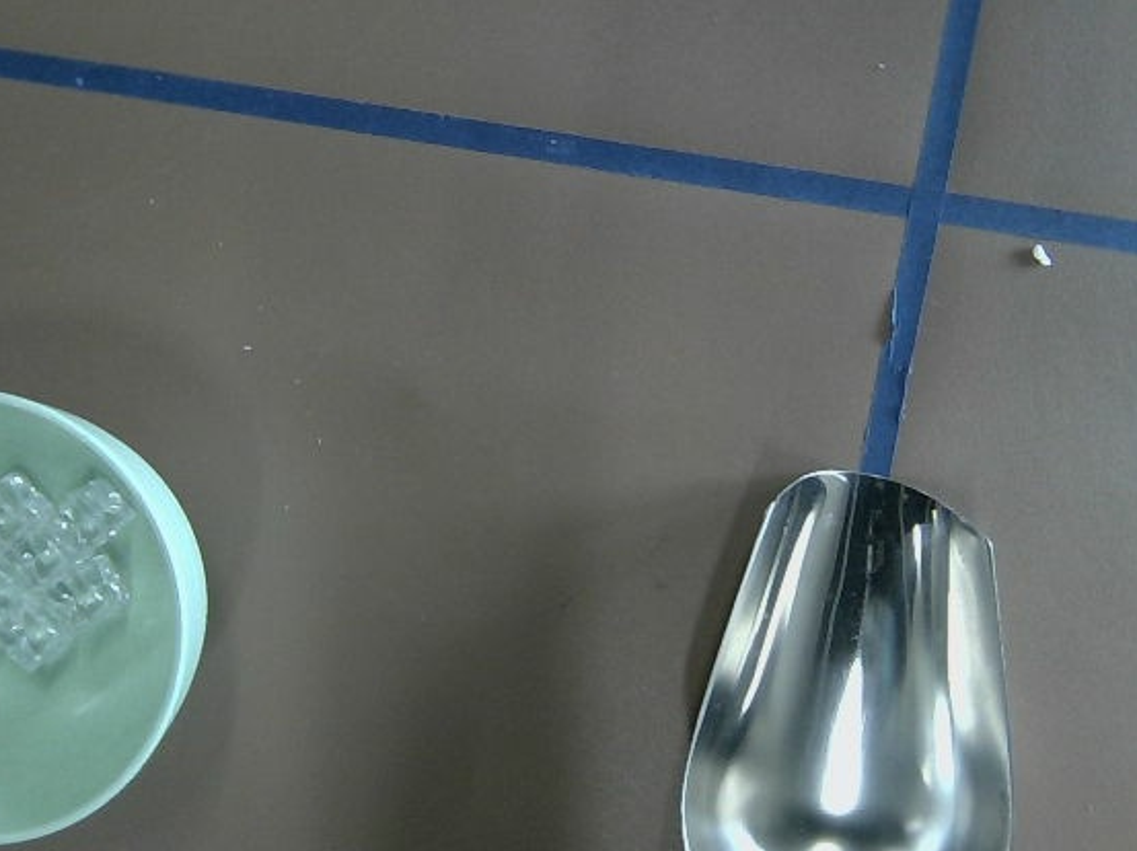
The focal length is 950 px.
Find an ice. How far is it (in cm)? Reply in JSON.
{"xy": [23, 566], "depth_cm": 32.4}
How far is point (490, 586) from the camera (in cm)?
32.4
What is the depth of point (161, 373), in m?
0.329
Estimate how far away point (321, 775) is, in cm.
33.0
